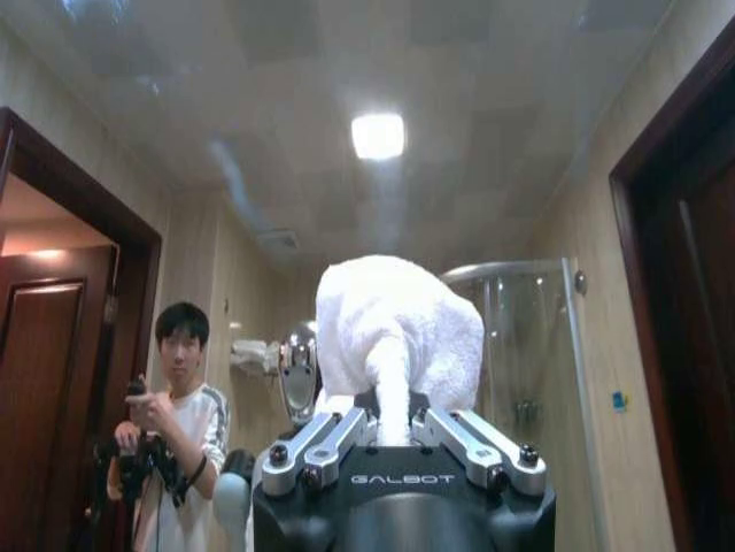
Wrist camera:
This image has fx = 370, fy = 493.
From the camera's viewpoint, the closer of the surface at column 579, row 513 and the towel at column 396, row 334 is the towel at column 396, row 334.
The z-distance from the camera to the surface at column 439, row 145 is 1.74 m.
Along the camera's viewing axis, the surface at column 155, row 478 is 1.31 m out.
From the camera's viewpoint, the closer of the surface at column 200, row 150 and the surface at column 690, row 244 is the surface at column 690, row 244.
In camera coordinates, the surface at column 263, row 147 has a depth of 1.69 m.
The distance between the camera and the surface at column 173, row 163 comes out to 1.74 m.
